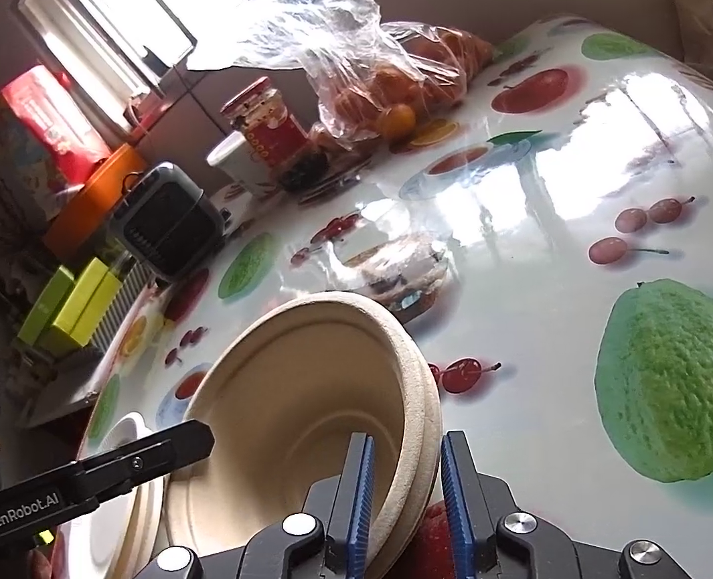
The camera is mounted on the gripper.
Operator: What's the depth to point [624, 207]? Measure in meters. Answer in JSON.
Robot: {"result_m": 0.186}
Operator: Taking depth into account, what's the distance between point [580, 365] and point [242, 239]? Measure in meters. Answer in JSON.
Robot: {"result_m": 0.408}
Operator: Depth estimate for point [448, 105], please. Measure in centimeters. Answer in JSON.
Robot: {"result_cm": 38.7}
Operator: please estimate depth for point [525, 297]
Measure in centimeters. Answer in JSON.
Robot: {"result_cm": 18.9}
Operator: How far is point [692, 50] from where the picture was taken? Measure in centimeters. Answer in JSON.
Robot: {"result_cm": 39.5}
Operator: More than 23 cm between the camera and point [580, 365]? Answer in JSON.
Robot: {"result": false}
